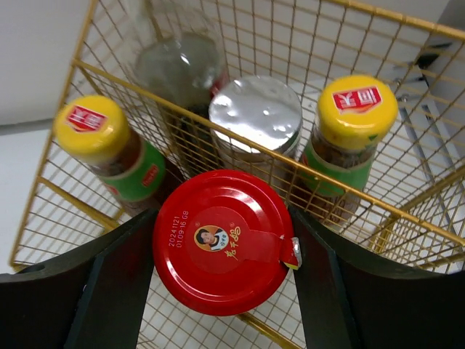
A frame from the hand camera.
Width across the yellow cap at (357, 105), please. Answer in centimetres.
3.2 centimetres
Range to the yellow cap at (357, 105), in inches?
4.8 inches
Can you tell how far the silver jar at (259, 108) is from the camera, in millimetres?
176 millimetres
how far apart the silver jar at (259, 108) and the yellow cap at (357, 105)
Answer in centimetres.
6.7 centimetres
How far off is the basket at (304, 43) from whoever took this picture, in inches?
14.6 inches
